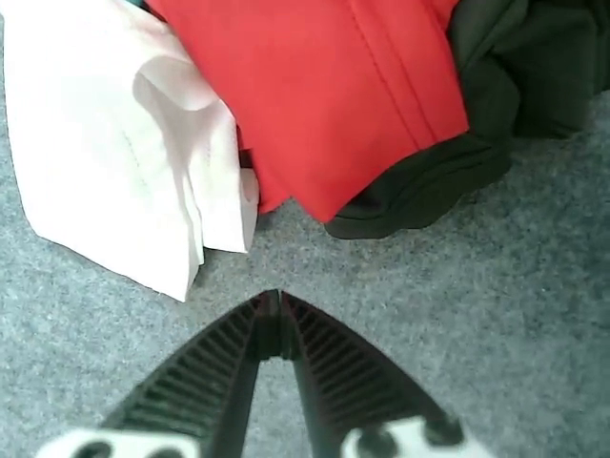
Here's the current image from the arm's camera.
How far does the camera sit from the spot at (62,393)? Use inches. 7.8 inches
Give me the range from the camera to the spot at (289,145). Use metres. 0.131 metres
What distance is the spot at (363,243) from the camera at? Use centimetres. 18.4 centimetres
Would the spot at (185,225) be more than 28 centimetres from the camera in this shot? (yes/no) no
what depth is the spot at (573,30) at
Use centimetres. 13.6 centimetres
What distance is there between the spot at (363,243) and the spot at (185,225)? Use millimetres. 74 millimetres
